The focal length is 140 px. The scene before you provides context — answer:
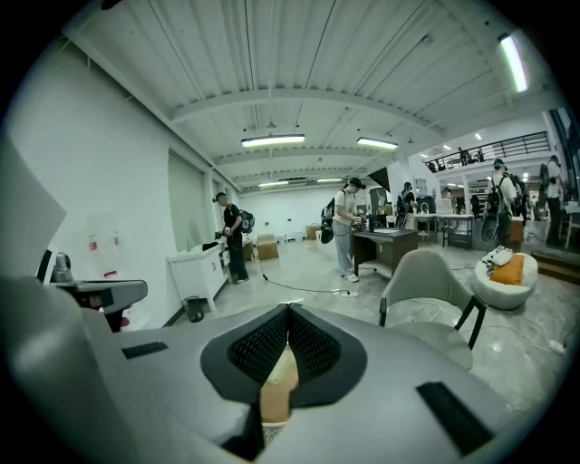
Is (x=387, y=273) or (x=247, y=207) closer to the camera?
(x=387, y=273)

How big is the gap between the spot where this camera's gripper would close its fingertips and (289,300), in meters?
1.825

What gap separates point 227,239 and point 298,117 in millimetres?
2644

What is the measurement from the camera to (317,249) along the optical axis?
438.7 centimetres

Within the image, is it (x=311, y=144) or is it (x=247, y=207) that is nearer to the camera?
(x=311, y=144)

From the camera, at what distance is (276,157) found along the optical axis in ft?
10.771

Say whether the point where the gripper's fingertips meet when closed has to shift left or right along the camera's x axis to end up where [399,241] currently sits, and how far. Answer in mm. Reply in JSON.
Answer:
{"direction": "right", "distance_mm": 1207}

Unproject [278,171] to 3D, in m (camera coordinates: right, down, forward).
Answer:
(-0.383, -2.467, 4.819)

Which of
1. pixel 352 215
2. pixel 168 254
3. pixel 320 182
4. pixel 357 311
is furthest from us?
pixel 320 182

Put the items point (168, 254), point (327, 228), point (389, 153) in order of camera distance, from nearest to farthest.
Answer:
point (168, 254) < point (327, 228) < point (389, 153)

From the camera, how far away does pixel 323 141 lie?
9.976 ft

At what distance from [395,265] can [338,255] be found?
984mm

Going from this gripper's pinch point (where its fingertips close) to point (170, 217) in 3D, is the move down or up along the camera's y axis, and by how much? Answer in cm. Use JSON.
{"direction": "up", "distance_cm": 33.9}

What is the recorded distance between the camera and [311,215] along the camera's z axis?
539.1 cm

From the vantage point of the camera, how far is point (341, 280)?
2.083 m

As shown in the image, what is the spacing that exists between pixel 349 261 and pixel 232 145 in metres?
3.434

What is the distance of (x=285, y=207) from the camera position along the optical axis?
17.344ft

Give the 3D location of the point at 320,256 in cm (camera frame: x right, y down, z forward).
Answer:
(85.2, 49.6, 365.2)

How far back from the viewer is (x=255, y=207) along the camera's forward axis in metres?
5.198

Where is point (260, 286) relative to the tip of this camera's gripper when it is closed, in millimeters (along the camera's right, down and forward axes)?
(-480, 789, 2151)

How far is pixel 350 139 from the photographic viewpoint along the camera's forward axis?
2.913 meters

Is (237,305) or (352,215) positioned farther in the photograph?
(352,215)

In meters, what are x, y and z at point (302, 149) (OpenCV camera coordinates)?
(0.361, -2.415, 3.343)

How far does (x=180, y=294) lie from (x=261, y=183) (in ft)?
14.959

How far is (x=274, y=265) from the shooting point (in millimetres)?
3283

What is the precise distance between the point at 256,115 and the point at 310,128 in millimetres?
1184

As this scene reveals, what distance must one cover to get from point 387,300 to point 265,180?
207.05 inches
